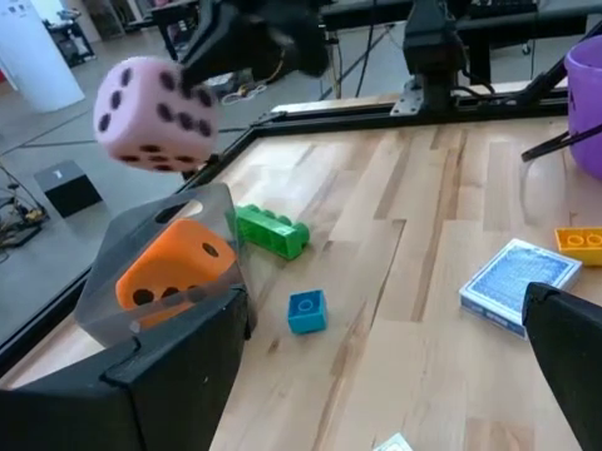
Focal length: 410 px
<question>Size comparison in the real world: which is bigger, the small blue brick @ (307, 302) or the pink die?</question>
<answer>the pink die</answer>
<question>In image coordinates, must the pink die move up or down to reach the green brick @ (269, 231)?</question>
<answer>down</answer>
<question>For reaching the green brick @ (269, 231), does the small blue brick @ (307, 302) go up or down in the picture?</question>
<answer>up</answer>
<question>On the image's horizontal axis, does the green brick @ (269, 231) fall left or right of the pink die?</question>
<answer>right</answer>
